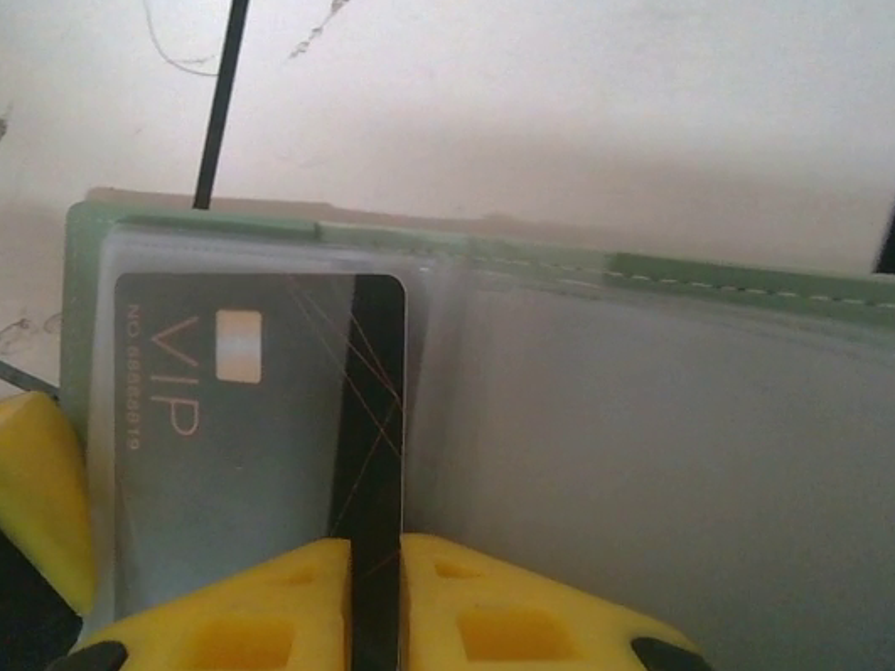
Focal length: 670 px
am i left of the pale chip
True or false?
False
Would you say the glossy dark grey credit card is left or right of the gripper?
left
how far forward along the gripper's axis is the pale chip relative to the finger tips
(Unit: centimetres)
2.2
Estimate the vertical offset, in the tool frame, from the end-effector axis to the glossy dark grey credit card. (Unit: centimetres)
up 1.4
